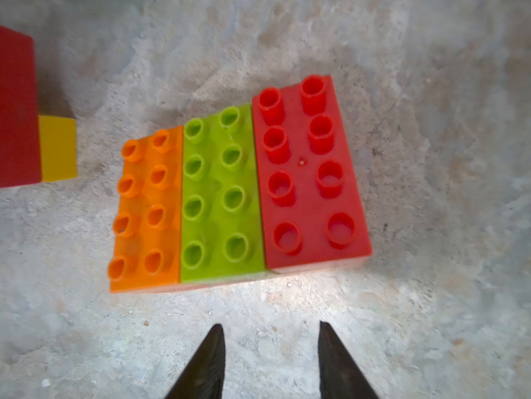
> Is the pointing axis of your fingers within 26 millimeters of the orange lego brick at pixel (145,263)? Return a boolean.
False
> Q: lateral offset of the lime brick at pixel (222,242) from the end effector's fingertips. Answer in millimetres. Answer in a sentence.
I'd say 16 millimeters to the left.
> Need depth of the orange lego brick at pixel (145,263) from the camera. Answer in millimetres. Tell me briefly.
Estimated at 88 millimeters.
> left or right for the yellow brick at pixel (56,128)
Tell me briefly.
Left, as far as I can tell.
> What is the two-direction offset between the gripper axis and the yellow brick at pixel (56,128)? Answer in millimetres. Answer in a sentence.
The gripper should go 115 millimeters to the left and 60 millimeters up.
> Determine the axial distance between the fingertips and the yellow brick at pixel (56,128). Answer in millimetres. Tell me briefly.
68 millimeters more.
